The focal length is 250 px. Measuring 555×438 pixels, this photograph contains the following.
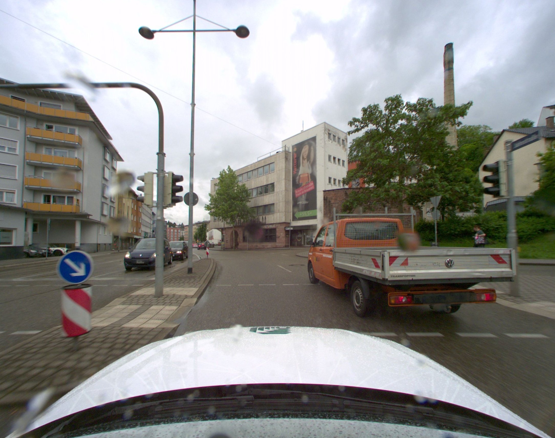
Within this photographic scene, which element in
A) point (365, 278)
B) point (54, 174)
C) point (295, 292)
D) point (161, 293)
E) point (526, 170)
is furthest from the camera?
point (526, 170)

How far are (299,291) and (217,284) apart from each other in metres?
2.96

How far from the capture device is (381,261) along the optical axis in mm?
3578

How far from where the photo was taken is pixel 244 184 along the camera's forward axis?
46447mm

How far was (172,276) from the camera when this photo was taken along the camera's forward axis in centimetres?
956

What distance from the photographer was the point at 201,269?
1174 cm

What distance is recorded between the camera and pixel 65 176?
1147 inches

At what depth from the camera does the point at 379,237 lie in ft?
17.8

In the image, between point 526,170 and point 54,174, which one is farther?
point 526,170

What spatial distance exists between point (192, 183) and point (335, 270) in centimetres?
719

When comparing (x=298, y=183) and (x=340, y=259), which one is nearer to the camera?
(x=340, y=259)

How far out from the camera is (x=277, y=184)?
1557 inches

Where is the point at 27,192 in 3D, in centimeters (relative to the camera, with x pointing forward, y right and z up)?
(2727, -2855, 303)

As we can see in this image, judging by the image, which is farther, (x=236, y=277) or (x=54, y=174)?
(x=54, y=174)

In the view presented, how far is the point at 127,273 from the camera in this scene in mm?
3339

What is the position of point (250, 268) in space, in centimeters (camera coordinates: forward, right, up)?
(1272, -139, -253)

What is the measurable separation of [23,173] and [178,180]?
111 feet

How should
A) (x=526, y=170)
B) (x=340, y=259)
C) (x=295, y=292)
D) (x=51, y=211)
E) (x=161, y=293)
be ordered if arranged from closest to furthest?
(x=340, y=259) → (x=161, y=293) → (x=295, y=292) → (x=51, y=211) → (x=526, y=170)

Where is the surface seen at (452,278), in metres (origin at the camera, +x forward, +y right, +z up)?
(3.28, 2.26, -0.76)

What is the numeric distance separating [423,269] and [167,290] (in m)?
6.24

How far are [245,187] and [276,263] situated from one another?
1292 inches

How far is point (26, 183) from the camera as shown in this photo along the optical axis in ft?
86.4

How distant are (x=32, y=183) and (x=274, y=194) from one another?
29767mm
